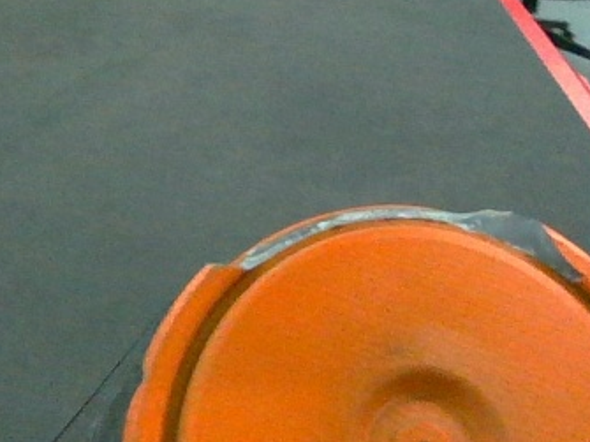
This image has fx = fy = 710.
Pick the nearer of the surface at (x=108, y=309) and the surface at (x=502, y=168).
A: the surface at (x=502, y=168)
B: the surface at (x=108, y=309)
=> B: the surface at (x=108, y=309)
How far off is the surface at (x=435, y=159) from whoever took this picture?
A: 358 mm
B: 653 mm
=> B: 653 mm
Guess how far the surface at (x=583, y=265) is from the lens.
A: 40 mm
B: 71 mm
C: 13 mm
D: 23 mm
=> B: 71 mm
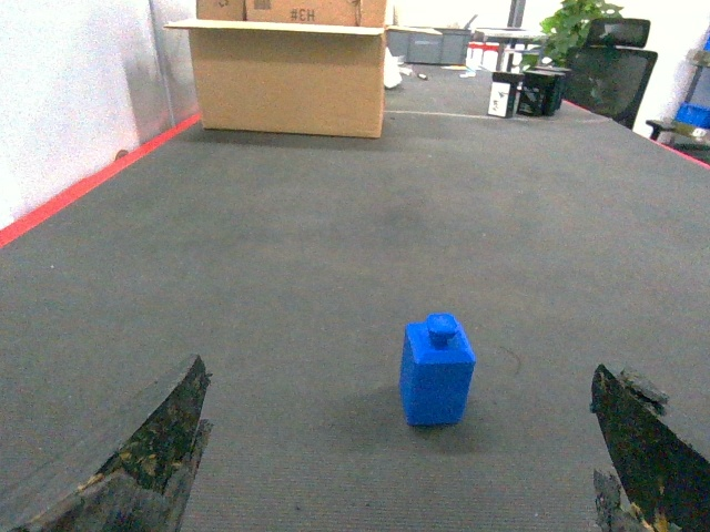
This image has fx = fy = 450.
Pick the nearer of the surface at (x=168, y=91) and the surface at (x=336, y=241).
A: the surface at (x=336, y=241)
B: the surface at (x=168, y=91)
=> A: the surface at (x=336, y=241)
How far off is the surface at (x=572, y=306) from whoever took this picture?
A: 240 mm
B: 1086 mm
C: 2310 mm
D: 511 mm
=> D: 511 mm
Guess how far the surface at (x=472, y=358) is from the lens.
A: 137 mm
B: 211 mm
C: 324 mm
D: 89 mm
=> C: 324 mm
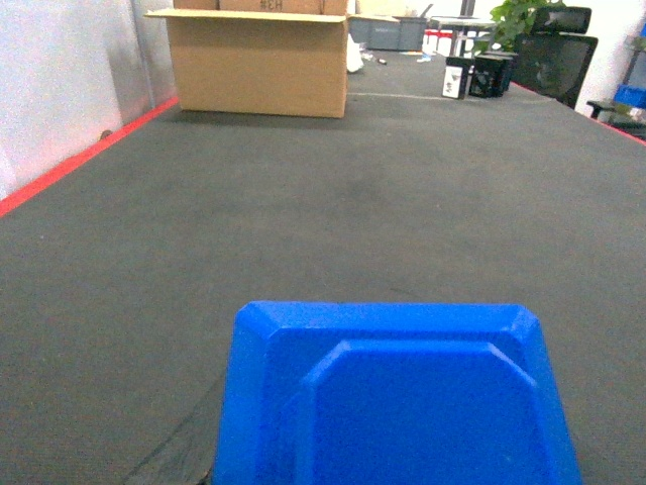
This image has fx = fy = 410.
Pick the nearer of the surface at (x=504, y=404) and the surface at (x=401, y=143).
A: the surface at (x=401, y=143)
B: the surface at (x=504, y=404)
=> B: the surface at (x=504, y=404)
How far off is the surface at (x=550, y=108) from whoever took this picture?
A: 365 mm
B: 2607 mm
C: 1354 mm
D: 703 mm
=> C: 1354 mm
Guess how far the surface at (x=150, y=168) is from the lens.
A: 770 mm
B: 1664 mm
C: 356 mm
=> A: 770 mm
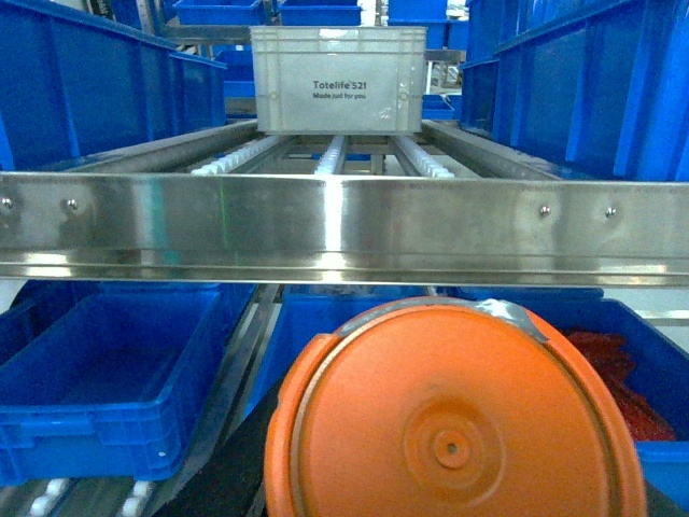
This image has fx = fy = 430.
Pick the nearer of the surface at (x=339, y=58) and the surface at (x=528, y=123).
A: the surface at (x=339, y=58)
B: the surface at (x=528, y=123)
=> B: the surface at (x=528, y=123)
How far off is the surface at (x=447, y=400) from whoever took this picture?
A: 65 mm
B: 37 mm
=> A: 65 mm
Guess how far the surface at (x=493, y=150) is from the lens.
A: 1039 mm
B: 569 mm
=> B: 569 mm
